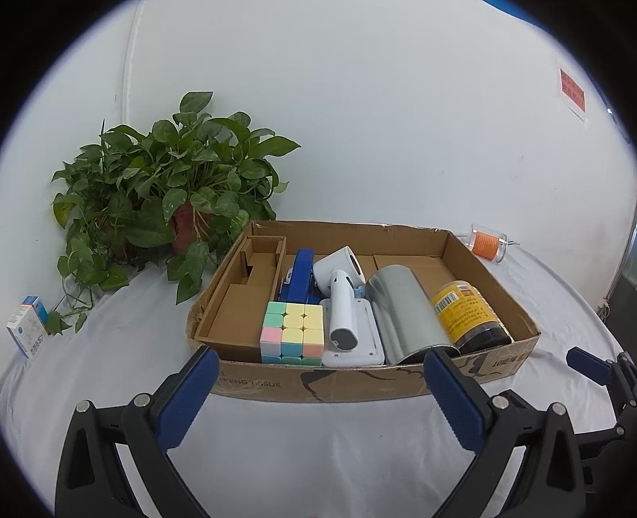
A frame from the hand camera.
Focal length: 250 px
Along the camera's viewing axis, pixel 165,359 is 27.7 cm out.
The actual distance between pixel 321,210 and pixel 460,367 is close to 52.7 cm.
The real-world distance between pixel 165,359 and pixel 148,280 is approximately 22.9 cm.
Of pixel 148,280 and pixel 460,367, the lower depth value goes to pixel 460,367.
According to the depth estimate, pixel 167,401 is 6.4 cm from the camera.
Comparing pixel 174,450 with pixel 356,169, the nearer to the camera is pixel 174,450.
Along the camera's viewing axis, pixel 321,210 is 64.9 cm out.
